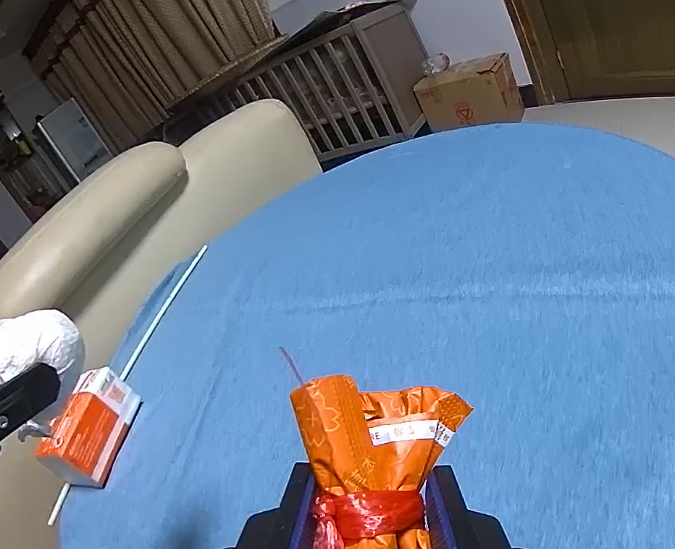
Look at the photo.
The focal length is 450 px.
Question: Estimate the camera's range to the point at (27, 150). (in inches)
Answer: 150.5 in

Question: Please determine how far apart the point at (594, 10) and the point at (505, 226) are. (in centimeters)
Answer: 230.6 cm

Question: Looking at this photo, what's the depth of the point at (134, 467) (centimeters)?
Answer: 41.7 cm

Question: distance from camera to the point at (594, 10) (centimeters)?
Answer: 180.6 cm

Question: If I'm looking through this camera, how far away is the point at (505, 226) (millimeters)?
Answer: 443 mm

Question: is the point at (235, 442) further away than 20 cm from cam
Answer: yes

